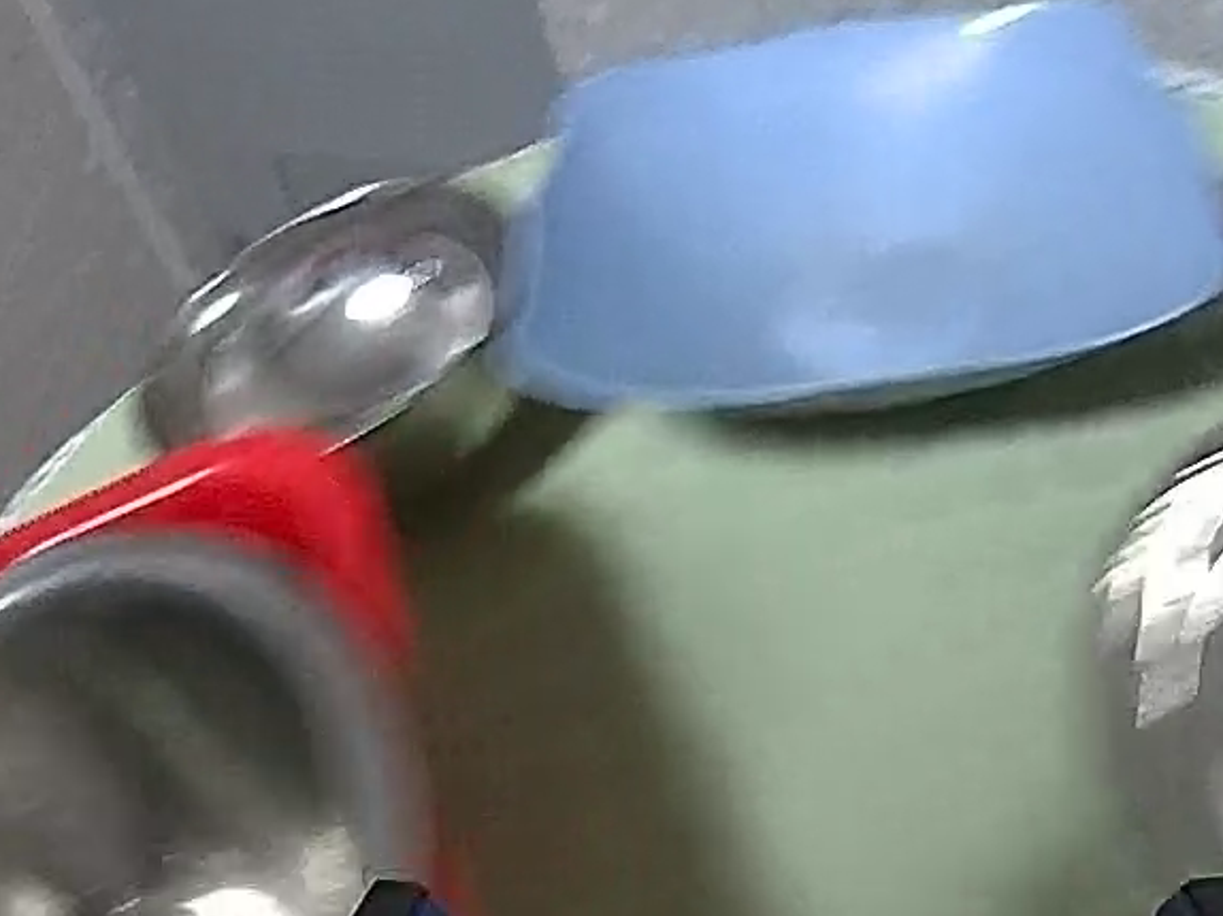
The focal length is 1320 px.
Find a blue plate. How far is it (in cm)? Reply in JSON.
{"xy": [900, 203], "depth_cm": 39.6}
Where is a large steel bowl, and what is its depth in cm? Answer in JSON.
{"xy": [82, 838], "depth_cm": 27.3}
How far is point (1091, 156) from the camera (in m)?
0.352
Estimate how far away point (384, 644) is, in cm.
23.5
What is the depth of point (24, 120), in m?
1.581
